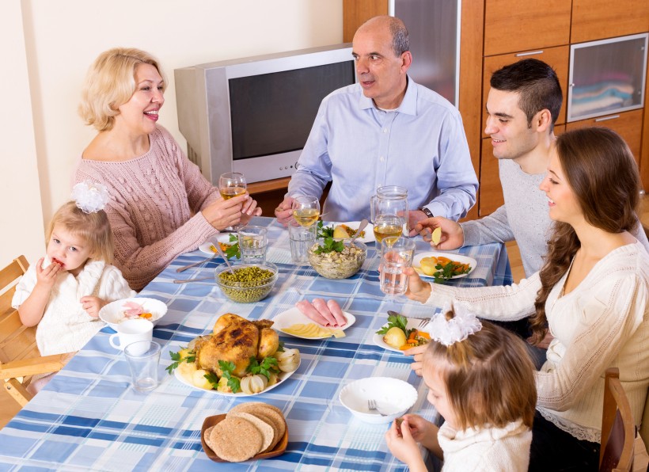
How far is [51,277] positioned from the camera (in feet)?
7.68

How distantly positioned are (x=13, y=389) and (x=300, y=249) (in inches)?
36.9

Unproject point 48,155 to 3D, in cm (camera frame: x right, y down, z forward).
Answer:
(-133, -39, 378)

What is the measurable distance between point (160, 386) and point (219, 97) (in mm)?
2386

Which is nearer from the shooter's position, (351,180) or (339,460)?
(339,460)

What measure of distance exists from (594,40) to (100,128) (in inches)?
142

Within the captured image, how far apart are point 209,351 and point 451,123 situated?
177 cm

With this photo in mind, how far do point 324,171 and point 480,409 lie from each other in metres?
2.04

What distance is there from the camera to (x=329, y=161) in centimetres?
341

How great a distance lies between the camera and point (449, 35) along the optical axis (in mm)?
4562

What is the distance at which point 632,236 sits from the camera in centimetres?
199

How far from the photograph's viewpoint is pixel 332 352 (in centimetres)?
196

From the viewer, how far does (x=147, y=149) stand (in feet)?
9.68

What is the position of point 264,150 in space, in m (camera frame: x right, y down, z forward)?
(-0.32, -0.45, 4.20)

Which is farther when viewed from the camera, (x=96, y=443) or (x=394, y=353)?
(x=394, y=353)

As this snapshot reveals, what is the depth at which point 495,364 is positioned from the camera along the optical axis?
1500 mm

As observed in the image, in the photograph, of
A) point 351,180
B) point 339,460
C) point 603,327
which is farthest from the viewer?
point 351,180

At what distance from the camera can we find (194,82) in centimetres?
394

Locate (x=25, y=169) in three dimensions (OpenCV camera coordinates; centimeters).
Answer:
(-138, -31, 364)

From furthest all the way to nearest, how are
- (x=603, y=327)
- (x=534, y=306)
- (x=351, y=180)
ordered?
1. (x=351, y=180)
2. (x=534, y=306)
3. (x=603, y=327)

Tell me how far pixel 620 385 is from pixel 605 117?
417 centimetres

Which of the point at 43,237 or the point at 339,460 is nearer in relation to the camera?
the point at 339,460

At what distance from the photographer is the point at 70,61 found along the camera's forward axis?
374cm
